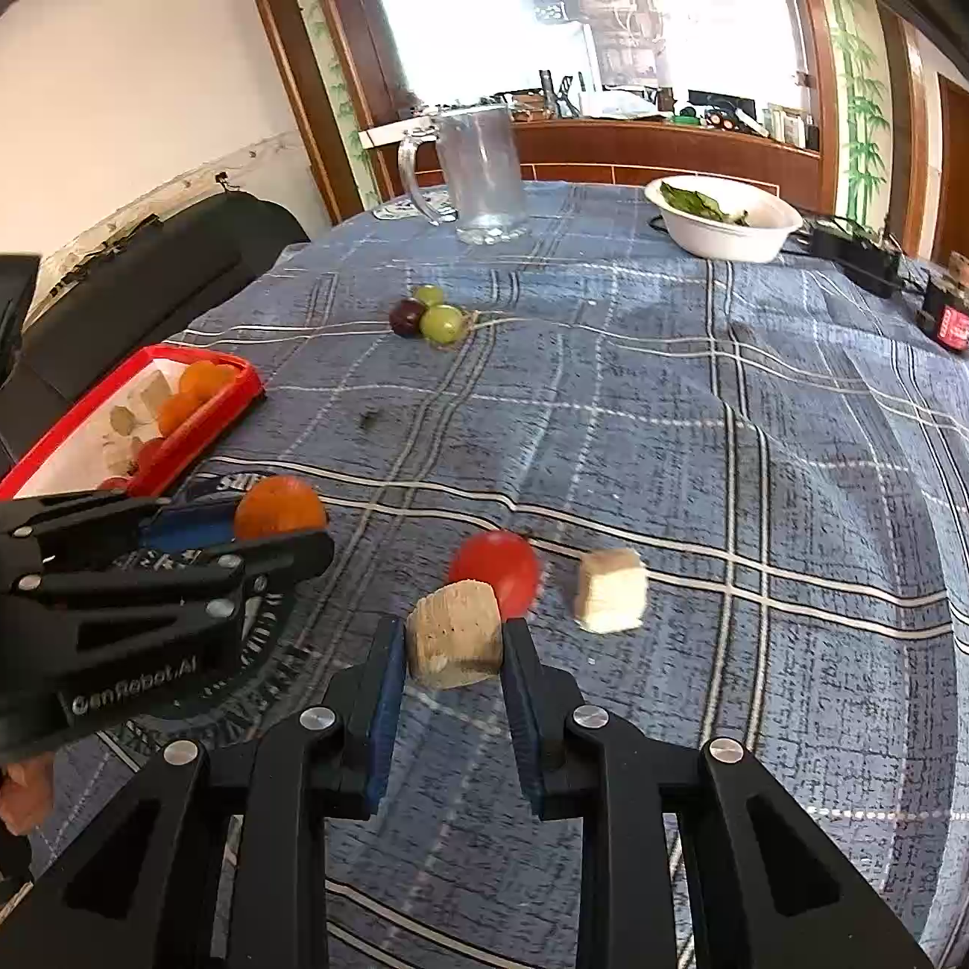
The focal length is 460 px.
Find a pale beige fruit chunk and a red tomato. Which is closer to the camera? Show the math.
Pale beige fruit chunk: pixel (455, 627), depth ≈ 11.2 cm
Red tomato: pixel (501, 560), depth ≈ 14.5 cm
Depths: 11.2 < 14.5
Answer: pale beige fruit chunk
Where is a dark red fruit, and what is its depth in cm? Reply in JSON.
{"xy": [405, 314], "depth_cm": 28.8}
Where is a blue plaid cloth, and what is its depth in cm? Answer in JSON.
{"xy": [819, 482], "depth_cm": 15.6}
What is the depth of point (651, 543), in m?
0.17
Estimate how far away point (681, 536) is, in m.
0.16
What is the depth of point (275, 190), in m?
1.28
